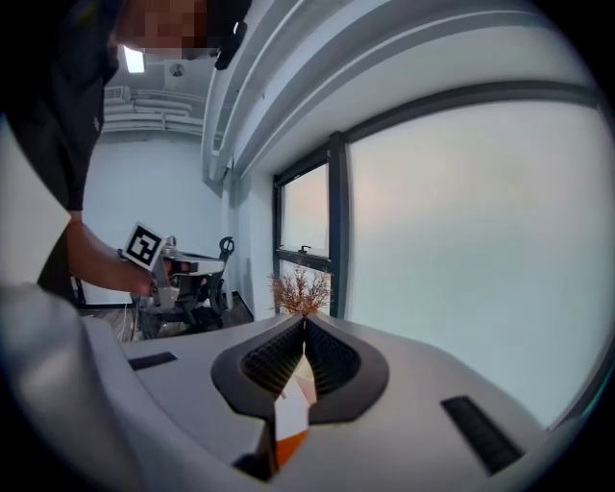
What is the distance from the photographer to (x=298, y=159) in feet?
3.983

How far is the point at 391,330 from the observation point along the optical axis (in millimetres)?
702

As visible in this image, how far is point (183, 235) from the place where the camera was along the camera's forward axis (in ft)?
5.993

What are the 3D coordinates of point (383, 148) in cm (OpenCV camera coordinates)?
(43.5, -54.1, 68.3)

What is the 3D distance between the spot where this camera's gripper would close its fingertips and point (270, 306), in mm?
1749

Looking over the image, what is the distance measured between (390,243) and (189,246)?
2552 millimetres

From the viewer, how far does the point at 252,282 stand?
4.979 feet

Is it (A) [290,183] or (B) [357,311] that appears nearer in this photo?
(B) [357,311]

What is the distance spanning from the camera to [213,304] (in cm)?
113.3

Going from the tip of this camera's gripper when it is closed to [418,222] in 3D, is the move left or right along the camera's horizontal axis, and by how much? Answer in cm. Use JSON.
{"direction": "right", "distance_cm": 53.7}

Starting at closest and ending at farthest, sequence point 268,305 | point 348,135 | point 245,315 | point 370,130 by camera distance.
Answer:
point 370,130 < point 348,135 < point 268,305 < point 245,315

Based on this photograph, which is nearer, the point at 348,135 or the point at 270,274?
the point at 348,135

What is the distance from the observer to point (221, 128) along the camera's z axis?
172.3 cm

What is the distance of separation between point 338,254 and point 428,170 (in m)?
0.655

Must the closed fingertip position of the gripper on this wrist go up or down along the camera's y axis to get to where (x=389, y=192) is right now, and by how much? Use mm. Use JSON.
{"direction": "up", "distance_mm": 326}

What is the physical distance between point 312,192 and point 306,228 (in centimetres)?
30.8

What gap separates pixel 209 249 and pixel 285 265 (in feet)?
4.702

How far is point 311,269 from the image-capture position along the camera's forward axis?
1210mm

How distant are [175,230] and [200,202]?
1.903 ft

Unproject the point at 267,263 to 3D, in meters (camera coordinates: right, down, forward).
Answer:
(-0.445, 0.226, 1.599)

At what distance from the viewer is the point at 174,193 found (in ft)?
5.552

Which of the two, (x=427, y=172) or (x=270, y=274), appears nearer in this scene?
(x=427, y=172)

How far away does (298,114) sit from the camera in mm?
728

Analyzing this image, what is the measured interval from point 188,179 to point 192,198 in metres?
0.322

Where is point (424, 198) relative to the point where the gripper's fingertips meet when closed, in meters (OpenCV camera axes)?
(0.555, -0.265, 0.450)

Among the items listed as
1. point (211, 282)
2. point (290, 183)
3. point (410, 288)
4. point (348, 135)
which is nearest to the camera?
point (410, 288)

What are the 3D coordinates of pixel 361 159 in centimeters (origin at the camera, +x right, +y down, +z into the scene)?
(34.2, -52.4, 80.6)
